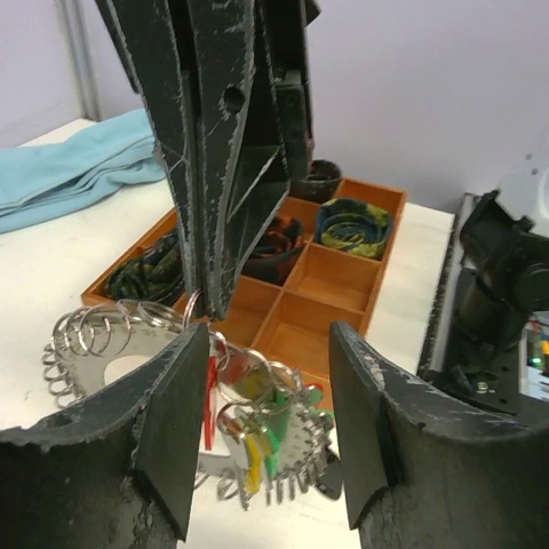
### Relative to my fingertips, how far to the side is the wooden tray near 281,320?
Right: 11 millimeters.

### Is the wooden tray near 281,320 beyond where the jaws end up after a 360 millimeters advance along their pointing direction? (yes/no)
No.

